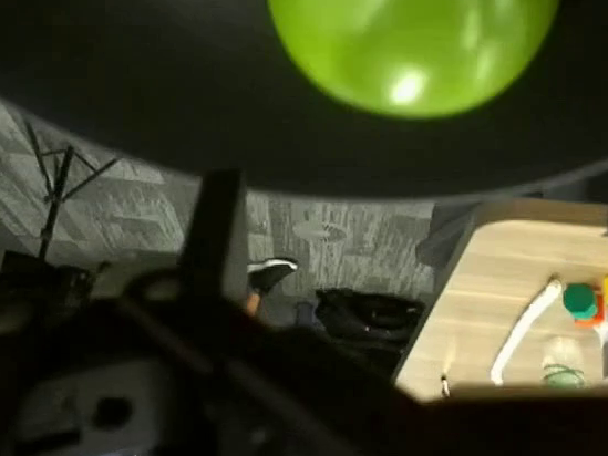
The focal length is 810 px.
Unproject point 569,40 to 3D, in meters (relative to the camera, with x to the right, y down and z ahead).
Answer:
(0.059, -0.042, 0.175)

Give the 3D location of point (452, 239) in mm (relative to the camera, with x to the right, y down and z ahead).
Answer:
(169, 13, 917)

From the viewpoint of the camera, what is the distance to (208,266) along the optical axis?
0.12 metres

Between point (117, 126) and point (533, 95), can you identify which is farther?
point (117, 126)

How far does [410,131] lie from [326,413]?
0.14 m

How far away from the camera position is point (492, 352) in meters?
1.19

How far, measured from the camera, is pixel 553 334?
107.4 cm

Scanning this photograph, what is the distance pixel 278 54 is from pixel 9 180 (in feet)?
8.35

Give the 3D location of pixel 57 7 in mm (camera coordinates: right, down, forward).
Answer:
(-63, -56, 207)

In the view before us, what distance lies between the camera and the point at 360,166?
222 millimetres

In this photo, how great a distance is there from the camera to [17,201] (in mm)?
2719

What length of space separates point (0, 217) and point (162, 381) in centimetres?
291.0

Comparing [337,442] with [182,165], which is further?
[182,165]

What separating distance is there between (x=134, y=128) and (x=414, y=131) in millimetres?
77

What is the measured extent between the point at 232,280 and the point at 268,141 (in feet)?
0.38

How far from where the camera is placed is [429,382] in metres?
1.35

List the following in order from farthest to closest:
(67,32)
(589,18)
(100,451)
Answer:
(67,32) → (589,18) → (100,451)

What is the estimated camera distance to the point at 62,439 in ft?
0.35

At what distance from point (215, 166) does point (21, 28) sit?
0.06m

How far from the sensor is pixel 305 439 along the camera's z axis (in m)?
0.08

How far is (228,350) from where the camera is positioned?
0.320 feet

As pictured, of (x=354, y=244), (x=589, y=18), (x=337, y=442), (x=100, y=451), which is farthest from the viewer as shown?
(x=354, y=244)
